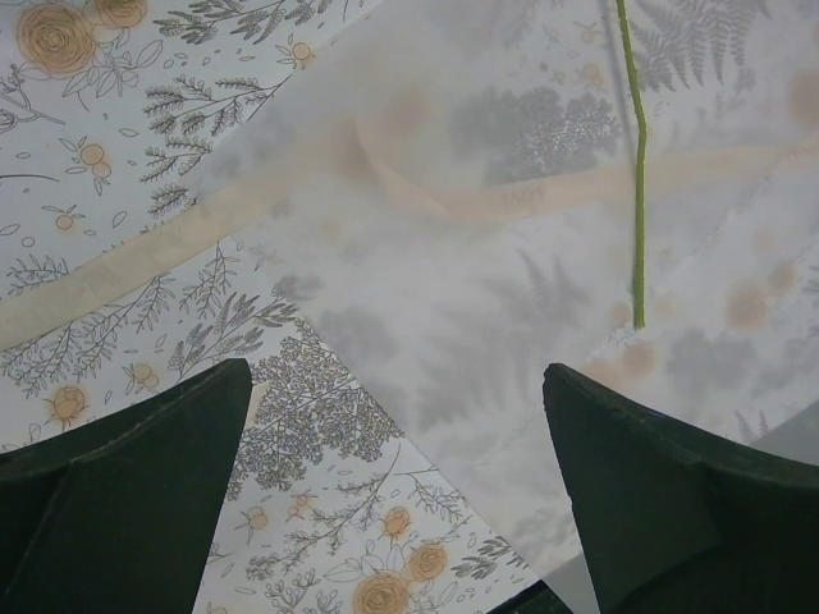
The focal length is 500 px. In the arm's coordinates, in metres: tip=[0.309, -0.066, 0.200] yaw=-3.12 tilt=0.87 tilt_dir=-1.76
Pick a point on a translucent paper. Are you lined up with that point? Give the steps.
Translucent paper: at (439, 172)
Where the gripper would land if lowered straight down: (331, 329)
Offset right in the picture ≈ 0.071 m
Offset up in the picture ≈ 0.105 m
Picture right, in the arm's axes = (cos(yaw), sin(yaw)) = (cos(-3.12), sin(-3.12)) = (-1.000, -0.022)
Picture up, in the arm's axes = (-sin(yaw), cos(yaw)) = (0.022, -1.000)
Move = offset right × picture right + offset up × picture up = 0.071 × (-1.000, -0.022) + 0.105 × (0.022, -1.000) = (-0.069, -0.107) m
Target = tip + move = (0.309, -0.066) + (-0.069, -0.107) = (0.240, -0.173) m
Distance to move = √((-0.069)² + (-0.107)²) = 0.127 m
Lined up (within 0.02 m)? 0.127 ≥ 0.02, so no
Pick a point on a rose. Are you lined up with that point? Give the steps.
Rose: at (381, 594)
Where the gripper would land if lowered straight down: (331, 329)
Offset right in the picture ≈ 0.035 m
Offset up in the picture ≈ -0.186 m
Picture right, in the arm's axes = (cos(yaw), sin(yaw)) = (cos(-3.12), sin(-3.12)) = (-1.000, -0.022)
Picture up, in the arm's axes = (-sin(yaw), cos(yaw)) = (0.022, -1.000)
Move = offset right × picture right + offset up × picture up = 0.035 × (-1.000, -0.022) + (-0.186) × (0.022, -1.000) = (-0.039, 0.185) m
Target = tip + move = (0.309, -0.066) + (-0.039, 0.185) = (0.270, 0.119) m
Distance to move = √((-0.039)² + 0.185²) = 0.189 m
Lined up (within 0.02 m)? 0.189 ≥ 0.02, so no
